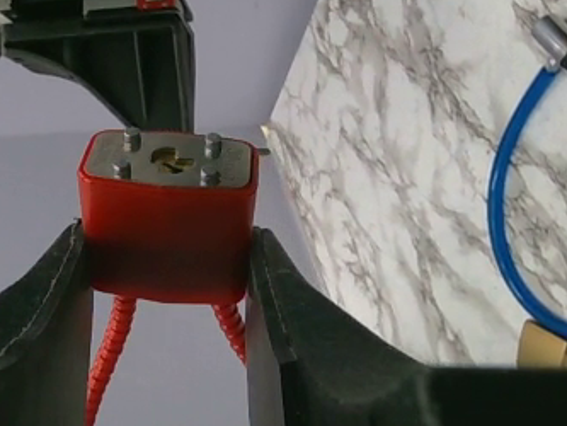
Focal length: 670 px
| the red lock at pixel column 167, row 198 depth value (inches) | 5 |
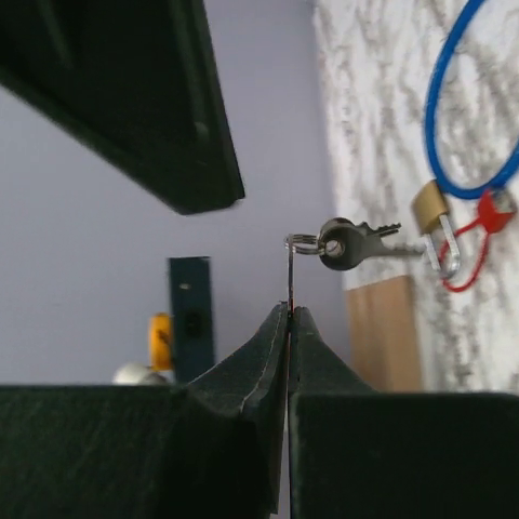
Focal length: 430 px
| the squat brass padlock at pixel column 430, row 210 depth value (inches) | 19 |
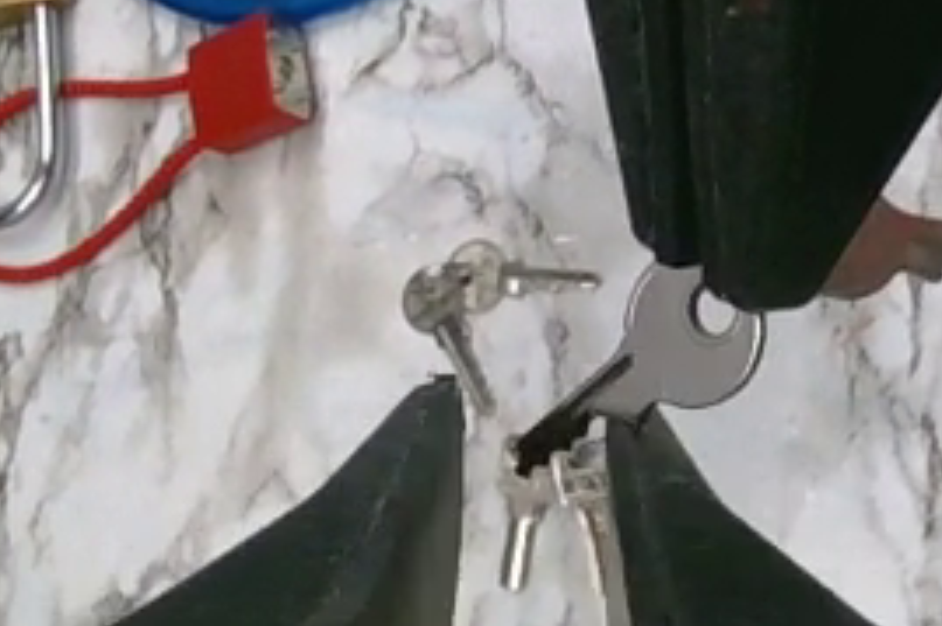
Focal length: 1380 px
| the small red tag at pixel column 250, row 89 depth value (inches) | 15 |
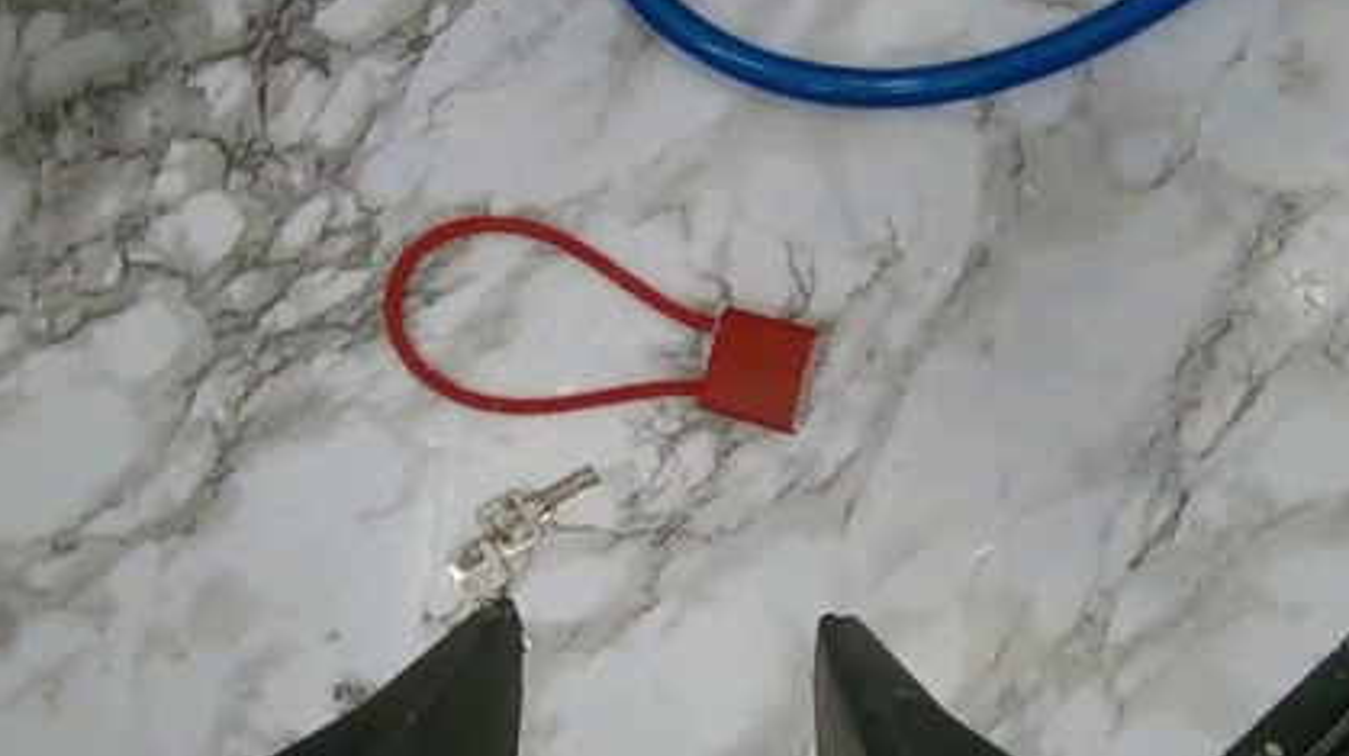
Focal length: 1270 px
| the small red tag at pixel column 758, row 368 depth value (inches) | 15 |
